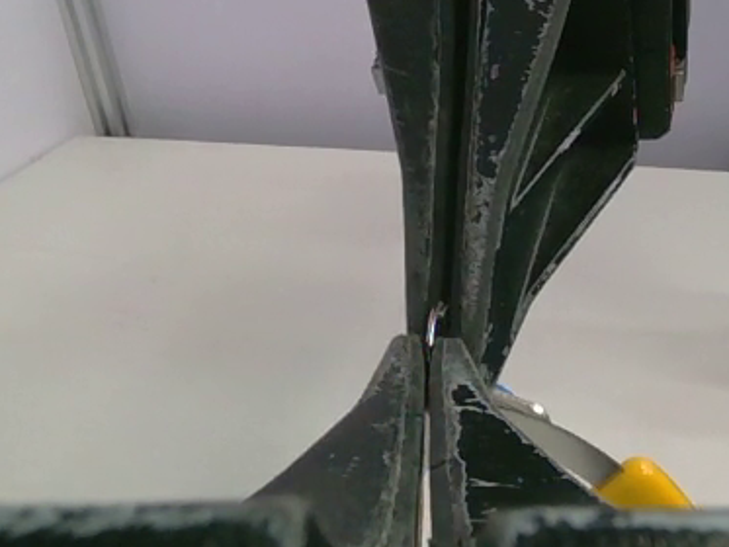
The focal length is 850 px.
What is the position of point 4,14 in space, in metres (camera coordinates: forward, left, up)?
(0.820, 0.337, 0.245)

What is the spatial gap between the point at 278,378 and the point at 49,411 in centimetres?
13.7

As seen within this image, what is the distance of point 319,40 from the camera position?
82.8cm

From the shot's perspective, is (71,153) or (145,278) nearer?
(145,278)

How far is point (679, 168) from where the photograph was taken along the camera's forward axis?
2.495ft

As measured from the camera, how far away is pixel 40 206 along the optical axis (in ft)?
2.56

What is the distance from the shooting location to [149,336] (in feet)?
1.90

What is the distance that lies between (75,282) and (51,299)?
0.081 feet

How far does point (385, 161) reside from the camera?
0.78 m

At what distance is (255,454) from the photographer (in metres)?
0.47

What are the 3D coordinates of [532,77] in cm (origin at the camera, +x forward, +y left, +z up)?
(14.7, -3.0, 3.5)

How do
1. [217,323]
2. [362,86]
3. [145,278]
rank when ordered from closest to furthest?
[217,323] < [145,278] < [362,86]

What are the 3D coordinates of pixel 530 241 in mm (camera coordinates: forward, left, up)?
(171, -34, 7)

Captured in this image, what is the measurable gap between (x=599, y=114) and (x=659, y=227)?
0.47 meters

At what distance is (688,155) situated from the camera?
753 millimetres

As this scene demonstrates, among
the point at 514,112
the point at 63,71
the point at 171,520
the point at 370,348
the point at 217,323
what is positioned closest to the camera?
the point at 171,520

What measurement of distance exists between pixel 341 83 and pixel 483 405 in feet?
2.50

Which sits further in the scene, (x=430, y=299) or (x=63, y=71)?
(x=63, y=71)

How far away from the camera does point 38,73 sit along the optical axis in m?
0.87

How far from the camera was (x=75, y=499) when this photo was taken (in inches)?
18.08

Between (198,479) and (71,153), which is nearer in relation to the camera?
(198,479)

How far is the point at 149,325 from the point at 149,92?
423 millimetres

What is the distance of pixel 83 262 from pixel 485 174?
1.908 ft
